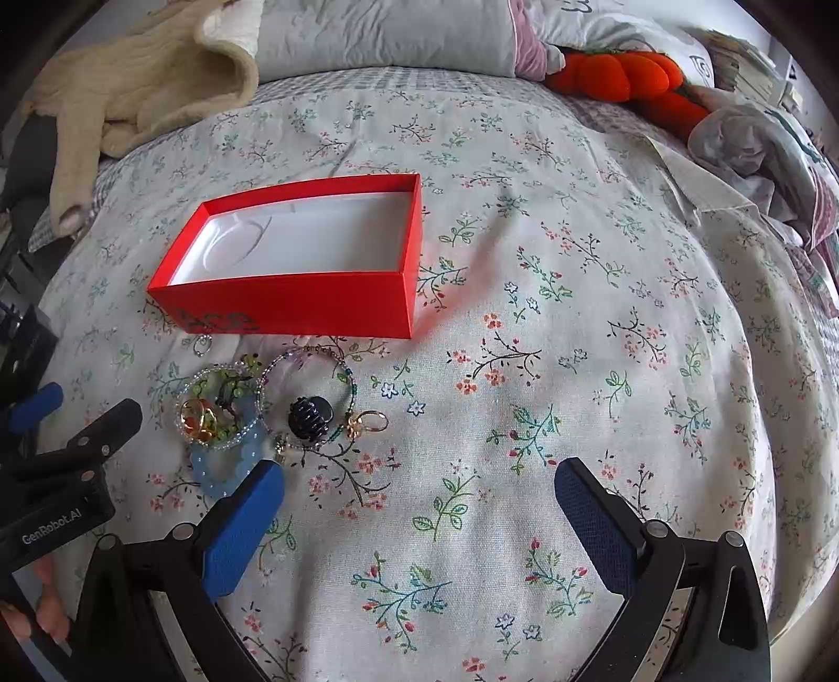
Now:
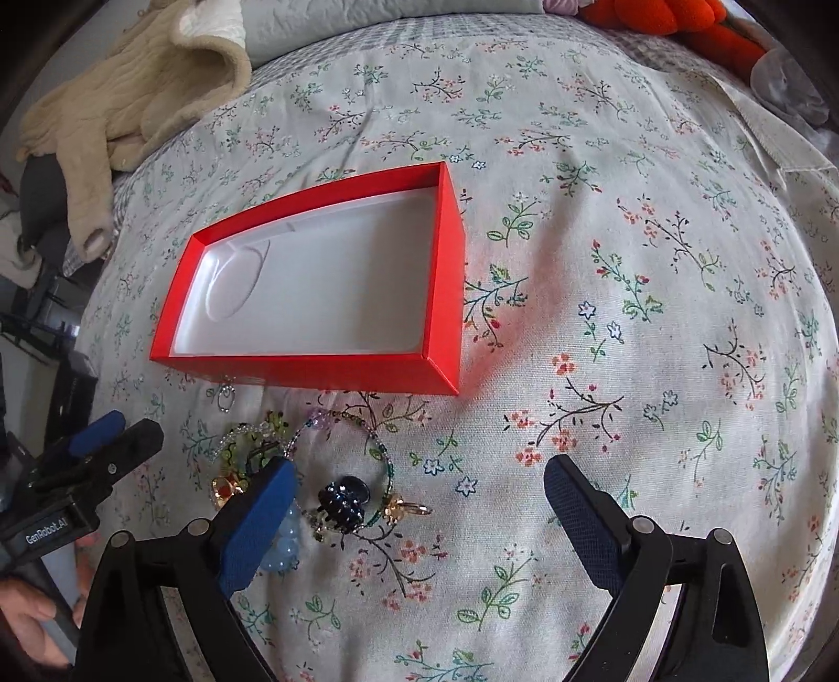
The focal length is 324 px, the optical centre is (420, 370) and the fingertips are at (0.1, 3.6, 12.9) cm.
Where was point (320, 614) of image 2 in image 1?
[274, 535]
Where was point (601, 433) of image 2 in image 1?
[524, 372]
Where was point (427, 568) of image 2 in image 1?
[382, 479]
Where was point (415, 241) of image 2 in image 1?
[389, 229]
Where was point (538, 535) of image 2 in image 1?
[479, 454]
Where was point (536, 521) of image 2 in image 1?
[476, 440]
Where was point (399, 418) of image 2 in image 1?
[363, 351]
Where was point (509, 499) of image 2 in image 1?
[452, 418]
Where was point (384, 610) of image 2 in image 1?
[341, 521]
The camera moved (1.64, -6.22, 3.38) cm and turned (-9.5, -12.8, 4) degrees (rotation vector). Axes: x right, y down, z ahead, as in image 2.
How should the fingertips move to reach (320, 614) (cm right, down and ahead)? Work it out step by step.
In image 1: (274, 535)
Lens distortion: too large to triangulate
Estimated depth ≈ 12.5 cm
Right of the camera ≈ -5.2 cm
Down from the camera ≈ 12.5 cm
Offset = (right, down, depth) - fingertips = (-5.2, 12.5, 12.5) - (0.1, 3.6, 12.9) = (-5.3, 8.9, -0.4) cm
Would closing now pinch that exact spot? no
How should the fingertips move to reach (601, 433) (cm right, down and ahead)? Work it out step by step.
In image 1: (524, 372)
Lens distortion: large, but it has little effect on this depth
Without the rotation = (524, 372) rotated by (9.5, 12.8, -4) degrees = (612, 304)
Shift in y = 304 - 433 = -129 px
Pixels from centre = 304 - 370 = -66 px
Depth = (focal length × move down - pixels from centre × move ahead) / shift = (324 × (-6.22) - (-66) × 3.38) / (-129) = (-2015.28 - (-223.08)) / (-129) = -1792.2 / (-129) = 13.9 cm
Right of the camera ≈ 8.8 cm
Down from the camera ≈ 3.1 cm
Offset = (right, down, depth) - fingertips = (8.8, 3.1, 13.9) - (0.1, 3.6, 12.9) = (8.7, -0.5, 1.0) cm
Would closing now pinch that exact spot? no
